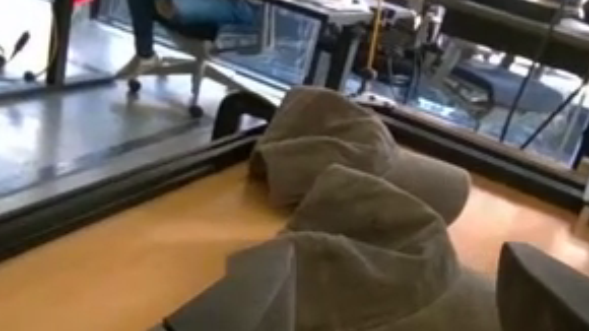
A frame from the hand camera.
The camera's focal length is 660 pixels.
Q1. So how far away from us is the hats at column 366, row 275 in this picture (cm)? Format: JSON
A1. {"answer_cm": 39.1}

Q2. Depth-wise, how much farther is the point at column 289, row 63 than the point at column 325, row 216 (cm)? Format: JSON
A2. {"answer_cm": 322.0}

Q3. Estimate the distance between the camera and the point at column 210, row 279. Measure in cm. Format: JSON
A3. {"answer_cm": 43.2}

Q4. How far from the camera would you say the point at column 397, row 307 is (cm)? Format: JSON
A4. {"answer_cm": 39.1}

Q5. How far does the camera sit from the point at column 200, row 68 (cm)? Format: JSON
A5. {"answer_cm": 364.8}

